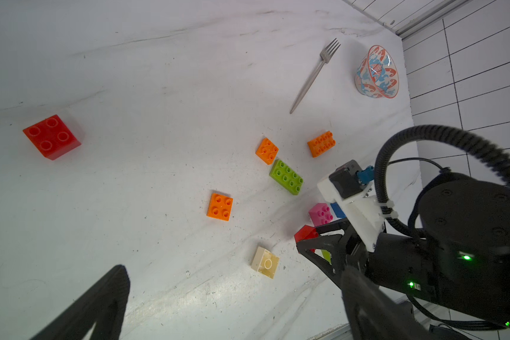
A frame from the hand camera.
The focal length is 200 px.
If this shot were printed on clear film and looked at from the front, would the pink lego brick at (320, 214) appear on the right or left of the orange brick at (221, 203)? right
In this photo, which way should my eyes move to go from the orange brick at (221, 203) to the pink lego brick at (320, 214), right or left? right
